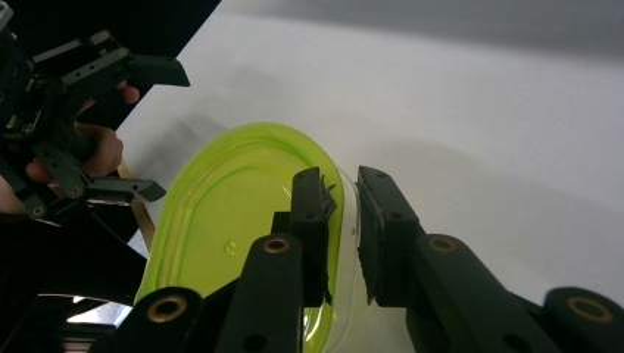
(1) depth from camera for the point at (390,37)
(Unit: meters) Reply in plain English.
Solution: The camera is separated from the point at (390,37) by 0.213m.
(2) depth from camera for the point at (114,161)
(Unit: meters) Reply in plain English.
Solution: The camera is separated from the point at (114,161) by 0.283m.
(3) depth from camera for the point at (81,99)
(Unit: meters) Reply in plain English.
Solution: The camera is separated from the point at (81,99) by 0.221m.
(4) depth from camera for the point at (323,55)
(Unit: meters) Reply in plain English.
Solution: The camera is separated from the point at (323,55) by 0.246m.
